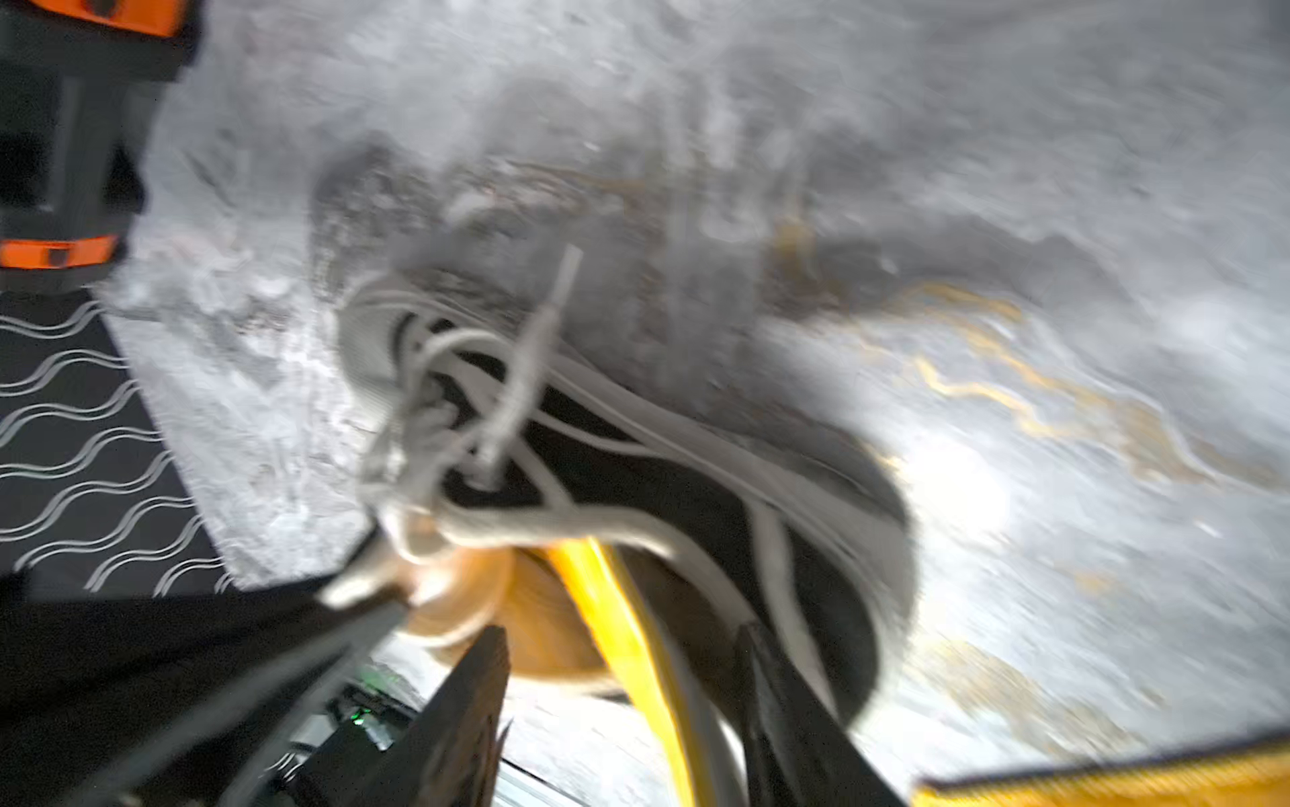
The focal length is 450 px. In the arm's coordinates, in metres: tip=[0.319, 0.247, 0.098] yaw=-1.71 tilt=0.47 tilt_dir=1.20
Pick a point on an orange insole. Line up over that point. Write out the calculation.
Orange insole: pixel (607, 600)
Spot straight below the gripper: (733, 458)
Error right in the picture ≈ -0.017 m
Error up in the picture ≈ -0.011 m
Picture right, in the arm's axes = (cos(yaw), sin(yaw)) = (cos(-1.71), sin(-1.71)) = (-0.139, -0.990)
Picture up, in the arm's axes = (-sin(yaw), cos(yaw)) = (0.990, -0.139)
Move = error right * picture right + error up * picture up = -0.017 * (-0.139, -0.990) + (-0.011) * (0.990, -0.139) = (-0.009, 0.018) m
Goal = tip + move = (0.319, 0.247) + (-0.009, 0.018) = (0.310, 0.265) m
Length of the move = sqrt((-0.009)^2 + 0.018^2) = 0.02012 m
Lined up before moving (within 0.02 m)? 0.02012 >= 0.02, so no
